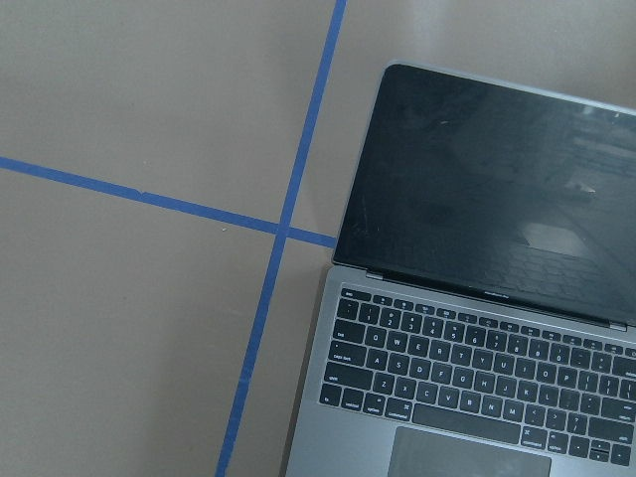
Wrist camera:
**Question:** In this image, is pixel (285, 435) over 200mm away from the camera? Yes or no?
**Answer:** yes

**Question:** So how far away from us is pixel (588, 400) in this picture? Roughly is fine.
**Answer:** 404mm

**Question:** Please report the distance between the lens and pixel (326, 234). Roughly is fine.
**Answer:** 424mm

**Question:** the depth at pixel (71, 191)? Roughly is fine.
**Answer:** 421mm

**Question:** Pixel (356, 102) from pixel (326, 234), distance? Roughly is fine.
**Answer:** 128mm

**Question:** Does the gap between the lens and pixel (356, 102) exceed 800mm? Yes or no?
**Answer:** no

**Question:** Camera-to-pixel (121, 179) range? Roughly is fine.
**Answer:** 423mm

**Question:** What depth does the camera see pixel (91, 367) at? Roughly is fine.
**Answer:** 406mm

